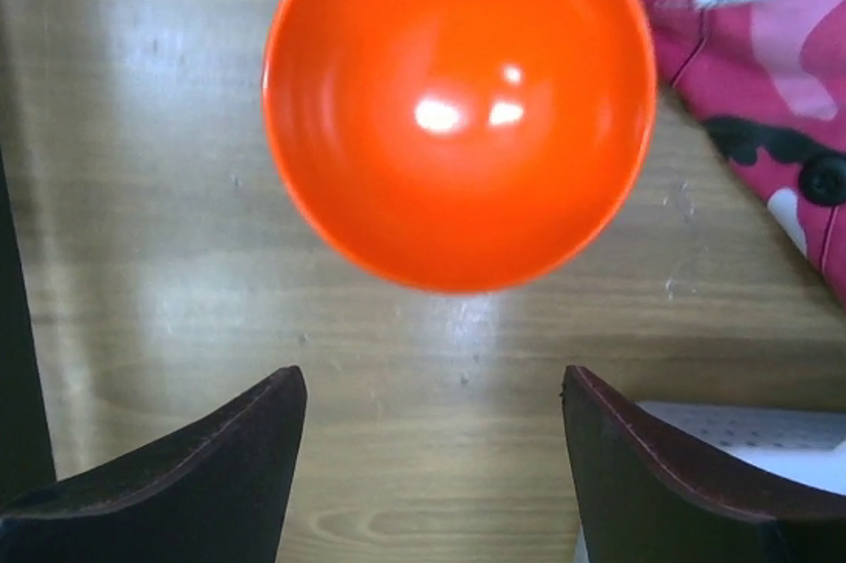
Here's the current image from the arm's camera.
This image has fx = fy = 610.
With respect to the fingers, the pink camouflage garment at (x=800, y=36) is located on the right.
Lining my fingers up with the orange bowl at (x=460, y=82) takes a sideways move of 0.8 cm right.
The distance from the camera to the orange bowl at (x=460, y=82) is 19.6 cm.
